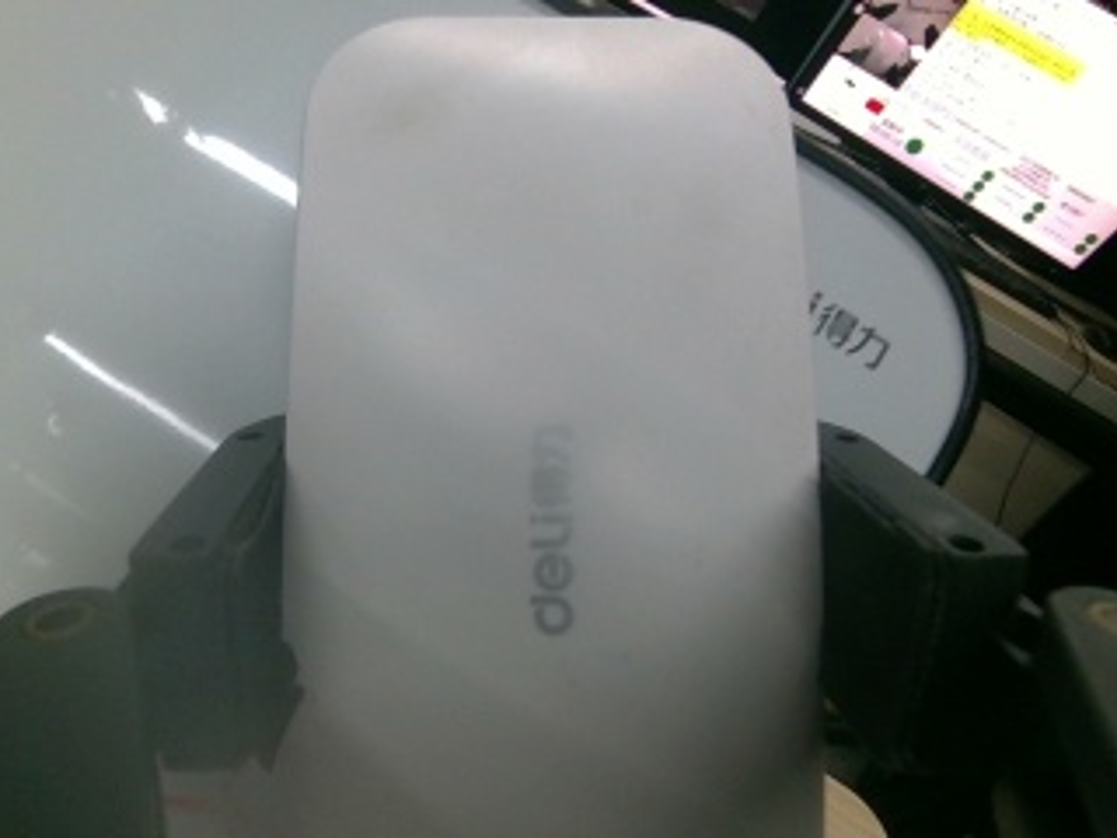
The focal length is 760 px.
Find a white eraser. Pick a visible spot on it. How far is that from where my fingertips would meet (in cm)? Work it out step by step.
Where the fingertips would meet: at (533, 462), depth: about 11.2 cm
White eraser: at (553, 455), depth: about 8.1 cm
Ahead = object depth - fingertip depth = 8.1 - 11.2 = -3.1 cm
Right of the fingertips: about 0.0 cm
Down from the fingertips: about -0.3 cm
Straight-line distance = sqrt(ahead^2 + right^2 + down^2) = sqrt((-3.1)^2 + 0.0^2 + (-0.3)^2) = 3.1 cm
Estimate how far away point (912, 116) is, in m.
1.41
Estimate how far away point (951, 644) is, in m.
0.07
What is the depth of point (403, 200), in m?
0.09
